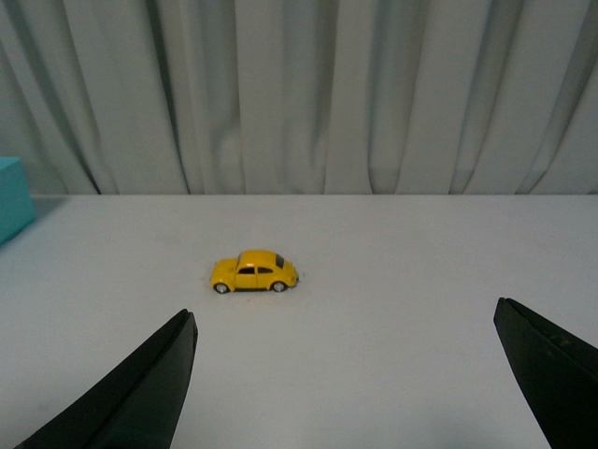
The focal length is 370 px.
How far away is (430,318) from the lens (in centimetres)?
45.6

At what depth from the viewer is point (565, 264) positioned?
0.535m

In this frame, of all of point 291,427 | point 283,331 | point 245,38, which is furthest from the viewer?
point 245,38

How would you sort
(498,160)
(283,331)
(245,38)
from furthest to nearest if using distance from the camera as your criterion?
(498,160), (245,38), (283,331)

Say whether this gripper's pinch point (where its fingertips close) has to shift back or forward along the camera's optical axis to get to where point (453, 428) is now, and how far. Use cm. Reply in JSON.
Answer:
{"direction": "forward", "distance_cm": 23.6}

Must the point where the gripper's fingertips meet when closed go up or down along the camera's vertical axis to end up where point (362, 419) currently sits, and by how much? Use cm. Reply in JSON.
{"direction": "down", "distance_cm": 15.6}

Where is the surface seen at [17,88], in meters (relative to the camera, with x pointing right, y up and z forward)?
(-0.441, 0.220, 0.576)

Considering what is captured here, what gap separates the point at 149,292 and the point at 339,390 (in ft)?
0.927

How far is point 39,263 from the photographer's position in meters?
0.554

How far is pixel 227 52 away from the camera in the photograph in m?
0.547

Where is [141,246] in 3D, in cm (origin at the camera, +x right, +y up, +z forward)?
(-25.2, -2.8, 59.1)

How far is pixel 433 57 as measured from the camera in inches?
20.93

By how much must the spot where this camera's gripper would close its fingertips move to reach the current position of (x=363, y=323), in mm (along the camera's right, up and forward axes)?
(70, -92, 351)

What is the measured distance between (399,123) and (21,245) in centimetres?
64.9

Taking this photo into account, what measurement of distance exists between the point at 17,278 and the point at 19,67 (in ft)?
1.015

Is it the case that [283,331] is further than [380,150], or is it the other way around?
[380,150]

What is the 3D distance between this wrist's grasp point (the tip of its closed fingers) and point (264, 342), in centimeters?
34.7

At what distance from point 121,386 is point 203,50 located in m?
0.555

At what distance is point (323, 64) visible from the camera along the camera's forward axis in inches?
22.00

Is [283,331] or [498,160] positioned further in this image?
[498,160]

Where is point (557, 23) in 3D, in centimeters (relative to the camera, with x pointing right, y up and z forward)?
(35.3, 28.0, 50.4)

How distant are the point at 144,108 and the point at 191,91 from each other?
8.4 centimetres

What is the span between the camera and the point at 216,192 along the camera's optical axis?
2.266ft

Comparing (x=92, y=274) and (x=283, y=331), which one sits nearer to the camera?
(x=283, y=331)

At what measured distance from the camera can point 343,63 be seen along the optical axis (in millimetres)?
539

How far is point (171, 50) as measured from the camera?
54.2 cm

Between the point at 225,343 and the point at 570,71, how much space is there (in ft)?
2.029
